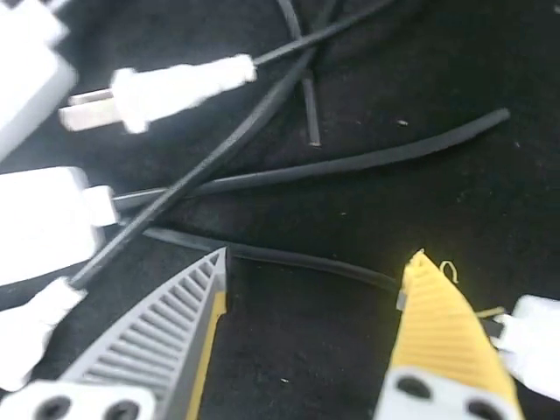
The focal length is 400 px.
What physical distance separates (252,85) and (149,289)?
76mm

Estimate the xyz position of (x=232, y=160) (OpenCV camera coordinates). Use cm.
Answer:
(-1.2, -1.4, 13.0)

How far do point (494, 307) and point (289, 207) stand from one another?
0.083 m

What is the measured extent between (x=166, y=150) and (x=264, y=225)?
40 mm

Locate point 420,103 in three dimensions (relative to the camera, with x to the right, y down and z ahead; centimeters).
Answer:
(5.0, -3.3, 13.3)

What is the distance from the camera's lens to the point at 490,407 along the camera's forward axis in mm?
68

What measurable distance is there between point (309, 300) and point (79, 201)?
0.262 feet

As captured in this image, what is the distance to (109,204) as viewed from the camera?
11.6 centimetres

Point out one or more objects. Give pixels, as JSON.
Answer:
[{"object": "black cord", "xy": [297, 257]}]

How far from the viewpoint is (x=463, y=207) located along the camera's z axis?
138 millimetres

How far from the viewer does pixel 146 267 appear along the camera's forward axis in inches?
5.25

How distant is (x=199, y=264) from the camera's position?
0.113 meters

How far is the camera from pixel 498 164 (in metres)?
0.137

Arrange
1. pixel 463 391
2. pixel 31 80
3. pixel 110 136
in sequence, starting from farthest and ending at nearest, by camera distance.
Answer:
pixel 110 136 → pixel 31 80 → pixel 463 391

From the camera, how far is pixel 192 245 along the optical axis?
130 mm

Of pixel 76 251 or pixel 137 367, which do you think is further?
pixel 76 251

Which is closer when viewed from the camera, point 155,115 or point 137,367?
point 137,367

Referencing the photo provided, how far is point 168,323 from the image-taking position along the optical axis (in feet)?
0.306
